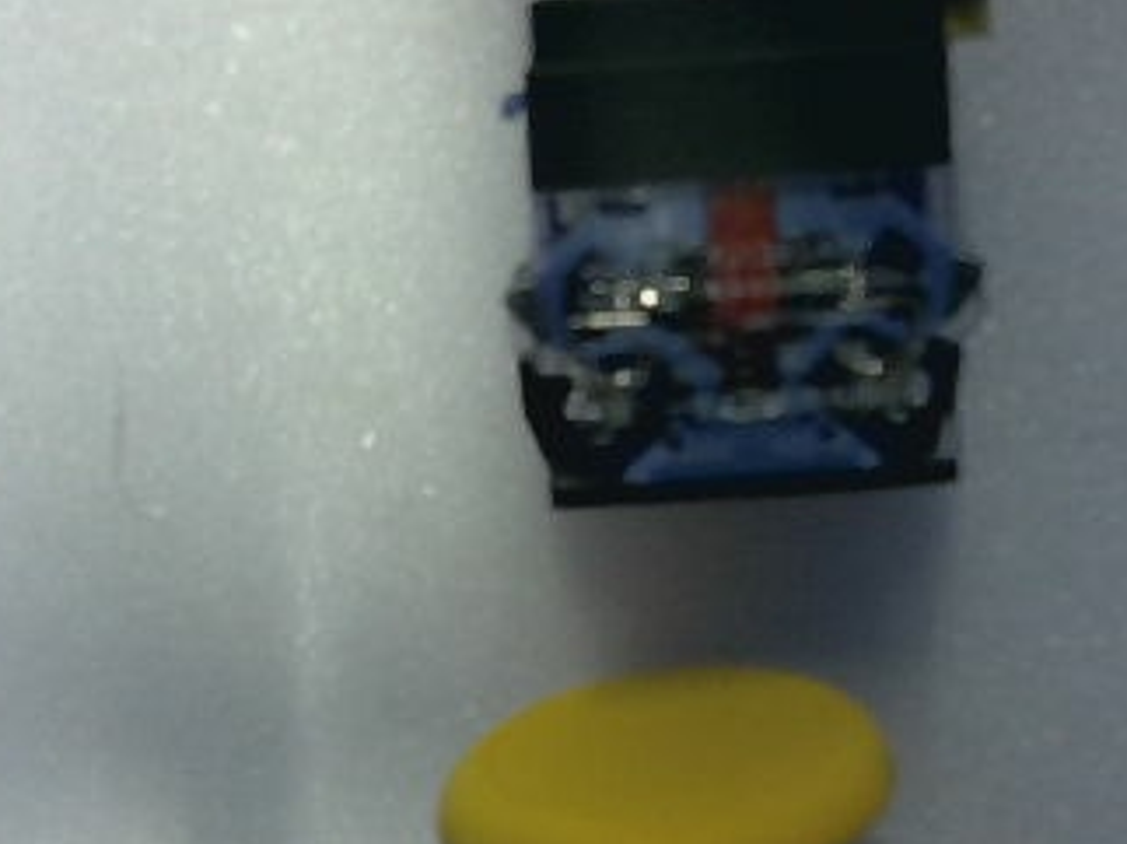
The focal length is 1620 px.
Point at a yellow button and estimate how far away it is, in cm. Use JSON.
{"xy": [680, 789], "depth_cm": 13.4}
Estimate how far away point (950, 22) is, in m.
0.124
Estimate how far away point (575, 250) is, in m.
0.124
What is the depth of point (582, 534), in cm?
15.6
